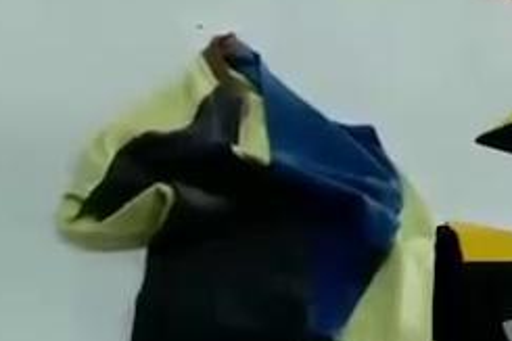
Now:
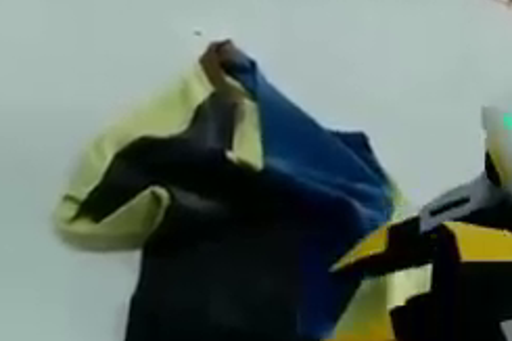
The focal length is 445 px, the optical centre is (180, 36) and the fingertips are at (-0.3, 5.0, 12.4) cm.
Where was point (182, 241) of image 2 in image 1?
[188, 239]
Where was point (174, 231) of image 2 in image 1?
[179, 228]
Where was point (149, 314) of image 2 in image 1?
[156, 313]
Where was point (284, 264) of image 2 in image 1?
[292, 261]
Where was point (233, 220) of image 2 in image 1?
[239, 217]
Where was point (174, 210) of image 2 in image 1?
[179, 207]
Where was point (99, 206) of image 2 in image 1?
[102, 204]
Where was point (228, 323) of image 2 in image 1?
[236, 323]
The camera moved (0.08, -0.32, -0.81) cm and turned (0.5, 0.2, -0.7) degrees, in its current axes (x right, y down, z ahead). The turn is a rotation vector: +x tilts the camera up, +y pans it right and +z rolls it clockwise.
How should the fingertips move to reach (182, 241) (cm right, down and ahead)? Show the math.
Same point in image 1: (188, 239)
Lens distortion: too large to triangulate
Estimated depth ≈ 26.7 cm
Right of the camera ≈ 0.1 cm
Down from the camera ≈ 13.3 cm
From the fingertips = (right, down, depth) − fingertips = (0.1, 13.3, 26.7) − (-0.3, 5.0, 12.4) = (0.4, 8.3, 14.3) cm
Between the fingers? no
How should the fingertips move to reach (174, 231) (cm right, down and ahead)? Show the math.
Same point in image 1: (179, 228)
Lens distortion: too large to triangulate
Estimated depth ≈ 26.6 cm
Right of the camera ≈ -0.4 cm
Down from the camera ≈ 12.5 cm
From the fingertips = (right, down, depth) − fingertips = (-0.4, 12.5, 26.6) − (-0.3, 5.0, 12.4) = (-0.1, 7.5, 14.2) cm
Between the fingers? no
